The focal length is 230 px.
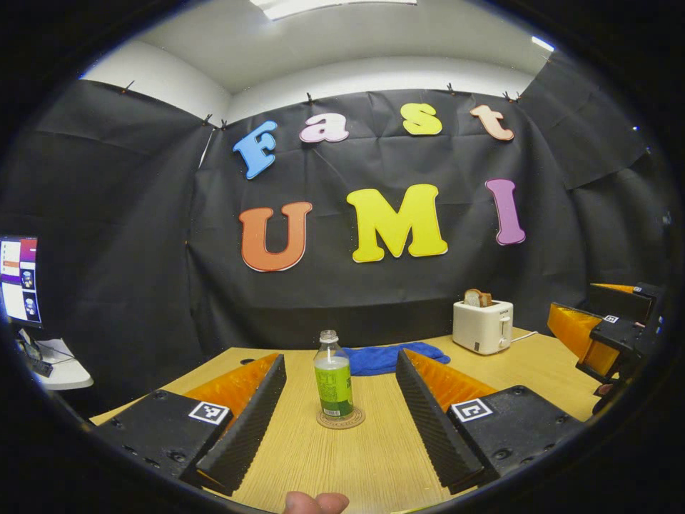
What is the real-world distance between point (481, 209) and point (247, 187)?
990mm

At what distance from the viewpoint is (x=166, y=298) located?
0.689 m

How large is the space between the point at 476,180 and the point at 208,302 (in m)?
1.241

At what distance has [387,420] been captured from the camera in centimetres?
29.7

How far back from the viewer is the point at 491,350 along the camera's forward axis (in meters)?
0.473

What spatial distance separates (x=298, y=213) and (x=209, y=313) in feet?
1.928

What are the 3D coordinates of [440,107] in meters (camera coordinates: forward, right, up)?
(0.863, 0.514, 0.889)

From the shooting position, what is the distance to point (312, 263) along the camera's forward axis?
0.779 metres

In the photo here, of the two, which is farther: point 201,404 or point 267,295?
point 267,295

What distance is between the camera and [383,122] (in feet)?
2.874

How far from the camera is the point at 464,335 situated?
1.922 ft

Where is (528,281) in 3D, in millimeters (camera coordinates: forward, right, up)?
(657, 716, -102)

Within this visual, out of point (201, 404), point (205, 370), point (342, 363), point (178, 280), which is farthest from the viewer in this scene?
point (178, 280)

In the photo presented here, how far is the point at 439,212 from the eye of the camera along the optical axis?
2.548 ft

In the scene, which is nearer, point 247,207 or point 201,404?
point 201,404

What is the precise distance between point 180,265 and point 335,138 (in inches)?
36.40

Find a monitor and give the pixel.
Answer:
(18, 280)

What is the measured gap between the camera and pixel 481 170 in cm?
77.1

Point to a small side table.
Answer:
(56, 364)

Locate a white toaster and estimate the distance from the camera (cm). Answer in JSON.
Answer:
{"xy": [482, 325], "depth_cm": 50.0}

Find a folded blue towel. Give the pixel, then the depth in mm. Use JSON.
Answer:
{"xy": [385, 358], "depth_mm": 560}

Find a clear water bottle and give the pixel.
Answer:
[334, 375]

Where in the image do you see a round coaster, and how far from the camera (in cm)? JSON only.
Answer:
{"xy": [340, 418], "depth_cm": 30.1}
